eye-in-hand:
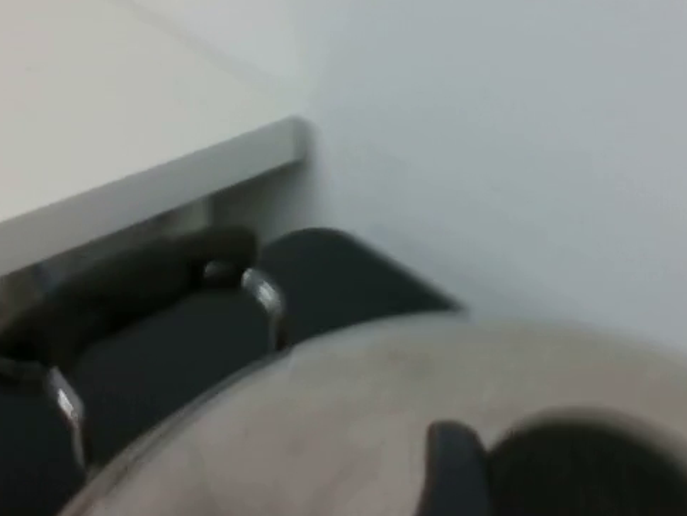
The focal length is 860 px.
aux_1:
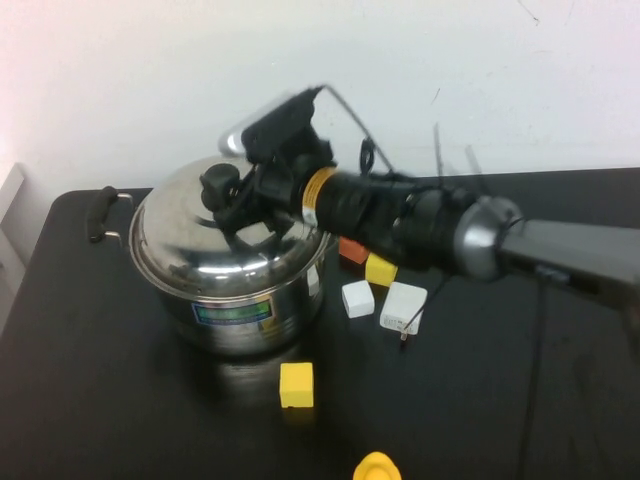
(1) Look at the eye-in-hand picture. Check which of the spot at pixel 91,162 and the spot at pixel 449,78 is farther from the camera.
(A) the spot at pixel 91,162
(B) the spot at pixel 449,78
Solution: (A)
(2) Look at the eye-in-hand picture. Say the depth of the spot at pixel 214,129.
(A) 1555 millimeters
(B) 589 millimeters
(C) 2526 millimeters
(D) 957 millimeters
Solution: (B)
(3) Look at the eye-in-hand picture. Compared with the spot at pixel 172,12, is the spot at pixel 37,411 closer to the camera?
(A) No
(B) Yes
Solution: (B)
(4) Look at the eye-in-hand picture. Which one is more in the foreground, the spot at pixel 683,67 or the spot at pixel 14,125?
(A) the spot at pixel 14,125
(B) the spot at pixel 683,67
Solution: (B)
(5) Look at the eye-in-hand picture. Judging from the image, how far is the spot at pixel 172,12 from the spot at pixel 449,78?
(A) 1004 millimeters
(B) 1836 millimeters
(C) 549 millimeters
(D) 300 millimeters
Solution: (D)
